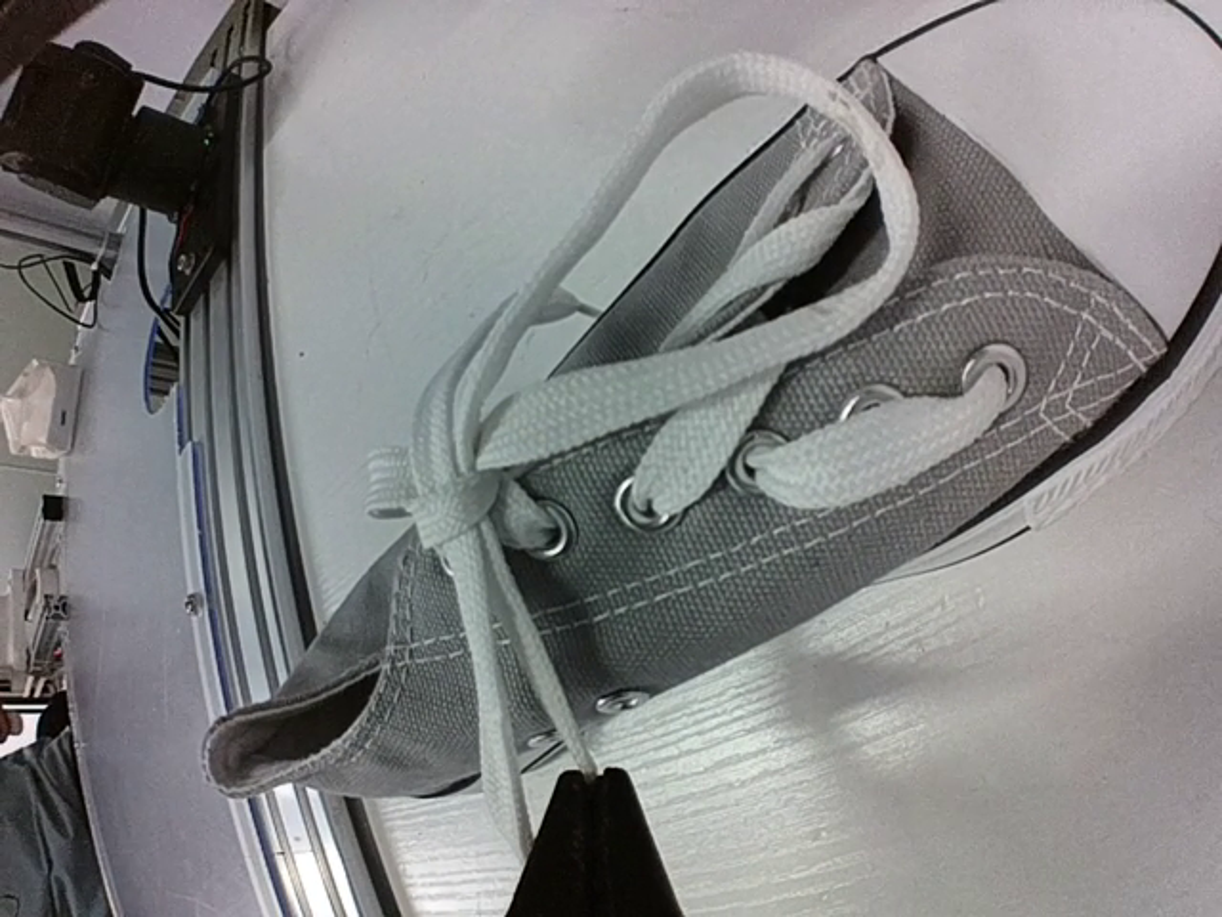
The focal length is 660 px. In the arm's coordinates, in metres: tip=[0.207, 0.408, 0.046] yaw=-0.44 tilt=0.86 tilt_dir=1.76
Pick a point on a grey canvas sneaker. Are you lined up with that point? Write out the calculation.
Grey canvas sneaker: at (867, 373)
Going straight down, the gripper lands at: (733, 730)
Gap right in the picture ≈ 0.043 m
Gap up in the picture ≈ 0.057 m
Picture right, in the arm's axes = (cos(yaw), sin(yaw)) = (cos(-0.44), sin(-0.44)) = (0.905, -0.426)
Picture up, in the arm's axes = (-sin(yaw), cos(yaw)) = (0.426, 0.905)
Move = gap right · picture right + gap up · picture up = 0.043 · (0.905, -0.426) + 0.057 · (0.426, 0.905) = (0.063, 0.033) m
New position = tip + move = (0.207, 0.408) + (0.063, 0.033) = (0.270, 0.441) m
Distance to move = √(0.063² + 0.033²) = 0.071 m
Lined up (within 0.02 m)? 0.071 ≥ 0.02, so no
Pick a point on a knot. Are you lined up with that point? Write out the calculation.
Knot: at (455, 507)
Going straight down, the gripper lands at: (733, 730)
Gap right in the picture ≈ -0.008 m
Gap up in the picture ≈ 0.043 m
Picture right, in the arm's axes = (cos(yaw), sin(yaw)) = (cos(-0.44), sin(-0.44)) = (0.905, -0.426)
Picture up, in the arm's axes = (-sin(yaw), cos(yaw)) = (0.426, 0.905)
Move = gap right · picture right + gap up · picture up = -0.008 · (0.905, -0.426) + 0.043 · (0.426, 0.905) = (0.011, 0.042) m
New position = tip + move = (0.207, 0.408) + (0.011, 0.042) = (0.218, 0.450) m
Distance to move = √(0.011² + 0.042²) = 0.043 m
Lined up (within 0.02 m)? 0.043 ≥ 0.02, so no
